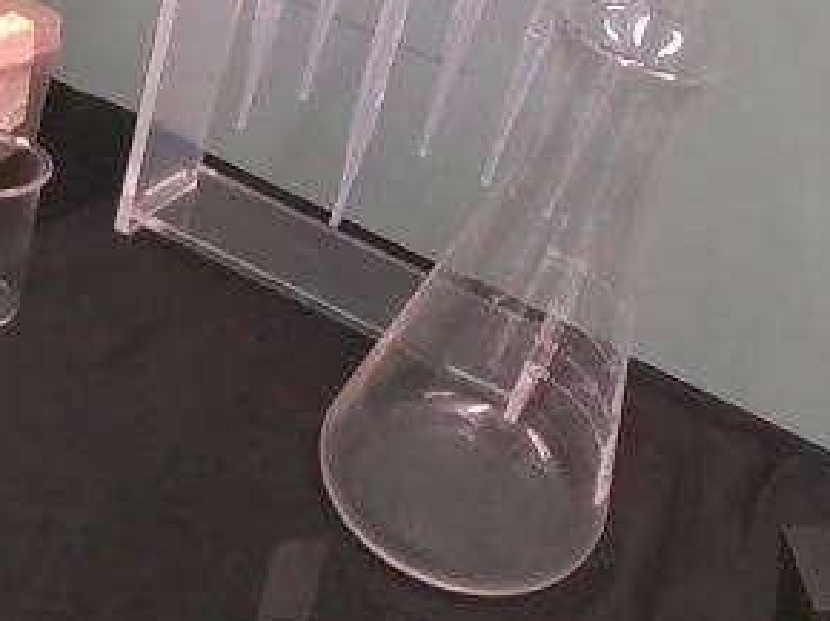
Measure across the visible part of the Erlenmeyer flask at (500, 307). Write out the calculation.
Real size: about 15.4 cm
Edge pixels: (439, 584), (568, 3)
Size in pixels = sqrt((568 - 439)^2 + (584 - 3)^2) = 595 px
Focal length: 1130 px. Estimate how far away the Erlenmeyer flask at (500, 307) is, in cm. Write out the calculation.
Distance = focal length * real size / size in pixels = 1130 * 15.4 / 595 = 29.2 cm
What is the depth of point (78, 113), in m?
0.450
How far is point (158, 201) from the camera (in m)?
0.400
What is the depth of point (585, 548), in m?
0.308
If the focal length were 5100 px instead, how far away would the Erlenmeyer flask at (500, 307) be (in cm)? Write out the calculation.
Distance = focal length * real size / size in pixels = 5100 * 15.4 / 595 = 132.0 cm
